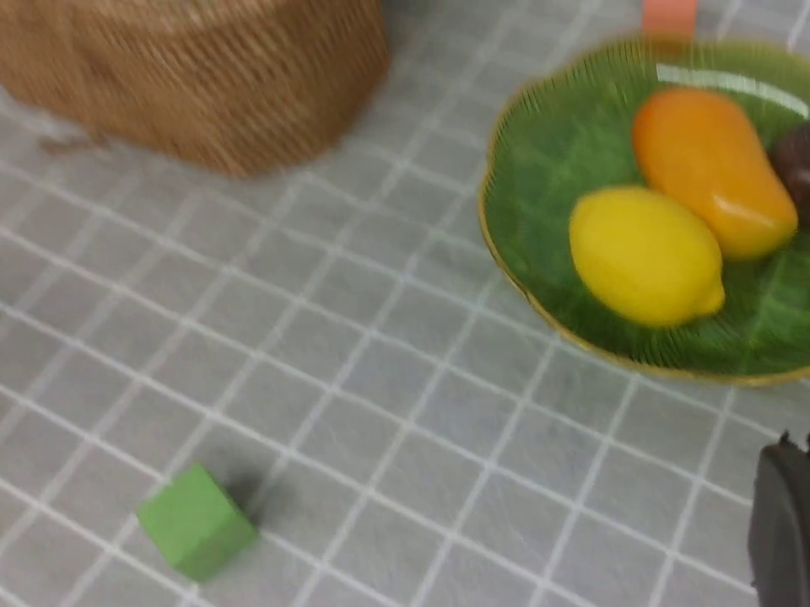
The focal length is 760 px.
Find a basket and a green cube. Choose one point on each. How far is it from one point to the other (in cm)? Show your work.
Basket: at (224, 81), depth ≈ 43.2 cm
Green cube: at (195, 523), depth ≈ 33.9 cm
Difference across the image ≈ 22.5 cm
Depth difference = 43.2 - 33.9 = 9.3 cm
Total distance = √(difference across the image² + depth difference²) = √(22.5² + 9.3²) = 24.3 cm
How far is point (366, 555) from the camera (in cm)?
36.2
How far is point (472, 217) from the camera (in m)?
0.462
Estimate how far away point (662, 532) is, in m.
0.363
